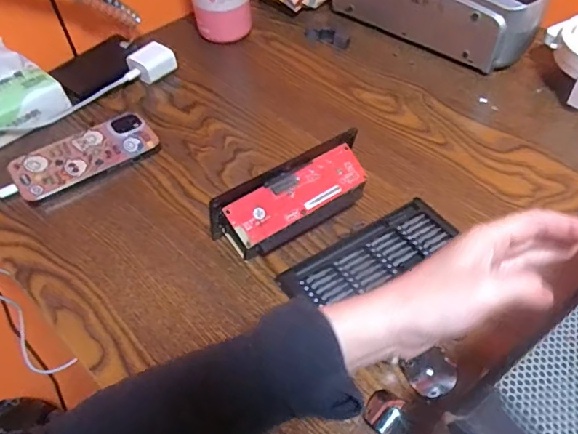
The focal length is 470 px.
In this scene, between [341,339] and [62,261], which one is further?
[62,261]

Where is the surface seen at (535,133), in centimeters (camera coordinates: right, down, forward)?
(26.8, -8.8, 52.2)

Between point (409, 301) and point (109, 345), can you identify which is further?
point (109, 345)

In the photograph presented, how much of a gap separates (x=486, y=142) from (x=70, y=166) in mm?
421

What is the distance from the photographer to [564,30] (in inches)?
21.18

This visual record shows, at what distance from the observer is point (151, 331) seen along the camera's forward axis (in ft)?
1.236

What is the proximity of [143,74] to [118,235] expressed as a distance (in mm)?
224

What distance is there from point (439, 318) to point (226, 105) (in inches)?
15.52

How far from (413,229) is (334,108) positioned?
0.194 m

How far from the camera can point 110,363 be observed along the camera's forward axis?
36.2 centimetres

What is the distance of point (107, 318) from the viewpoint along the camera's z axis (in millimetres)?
384

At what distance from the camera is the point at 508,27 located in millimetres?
541

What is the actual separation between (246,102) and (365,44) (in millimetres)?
173

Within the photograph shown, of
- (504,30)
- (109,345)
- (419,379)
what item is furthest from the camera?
(504,30)

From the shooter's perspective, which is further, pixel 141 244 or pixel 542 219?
pixel 141 244

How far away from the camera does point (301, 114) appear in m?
0.545

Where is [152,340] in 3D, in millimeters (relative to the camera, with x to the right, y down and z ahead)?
(-109, 100, 373)

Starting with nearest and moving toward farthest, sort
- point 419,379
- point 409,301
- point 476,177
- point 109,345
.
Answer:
point 409,301 → point 419,379 → point 109,345 → point 476,177

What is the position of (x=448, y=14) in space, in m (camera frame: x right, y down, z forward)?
(0.183, -0.225, 0.570)

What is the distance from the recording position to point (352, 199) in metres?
0.430

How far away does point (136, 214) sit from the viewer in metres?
0.459

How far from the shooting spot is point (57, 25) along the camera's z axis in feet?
1.835

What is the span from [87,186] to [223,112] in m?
0.167
